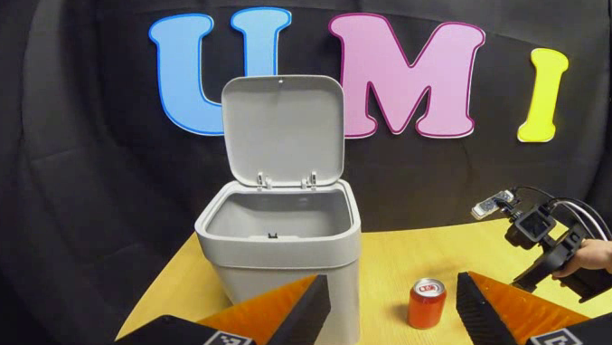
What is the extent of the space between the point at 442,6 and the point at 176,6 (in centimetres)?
59.3

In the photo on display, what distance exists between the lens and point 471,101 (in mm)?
558

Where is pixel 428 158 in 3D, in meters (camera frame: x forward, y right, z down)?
(0.635, 0.286, -0.036)

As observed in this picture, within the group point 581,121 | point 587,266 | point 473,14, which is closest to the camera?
point 587,266

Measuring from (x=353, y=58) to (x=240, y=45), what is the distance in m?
0.241

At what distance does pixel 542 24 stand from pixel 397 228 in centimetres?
73.5

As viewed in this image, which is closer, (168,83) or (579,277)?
(579,277)

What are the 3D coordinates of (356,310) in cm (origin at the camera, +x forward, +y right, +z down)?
(37.9, 5.8, 23.1)

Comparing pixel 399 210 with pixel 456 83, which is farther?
pixel 399 210

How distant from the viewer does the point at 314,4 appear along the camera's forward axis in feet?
1.636

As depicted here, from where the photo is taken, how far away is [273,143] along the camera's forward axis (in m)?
0.452

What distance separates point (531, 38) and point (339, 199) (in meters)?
0.622

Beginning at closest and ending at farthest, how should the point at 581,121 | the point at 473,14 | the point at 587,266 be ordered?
the point at 587,266
the point at 473,14
the point at 581,121

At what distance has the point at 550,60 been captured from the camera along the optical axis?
469 mm

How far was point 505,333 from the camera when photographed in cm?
7.0

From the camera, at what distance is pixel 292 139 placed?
450 mm

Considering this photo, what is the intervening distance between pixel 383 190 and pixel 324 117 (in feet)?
1.111

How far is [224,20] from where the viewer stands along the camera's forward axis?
51.4cm

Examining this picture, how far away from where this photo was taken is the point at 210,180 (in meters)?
0.699

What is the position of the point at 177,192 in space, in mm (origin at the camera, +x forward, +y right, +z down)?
(727, -352, 68)

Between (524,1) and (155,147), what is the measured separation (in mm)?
994

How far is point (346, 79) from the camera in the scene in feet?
1.852

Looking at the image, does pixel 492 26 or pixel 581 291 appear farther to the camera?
pixel 492 26
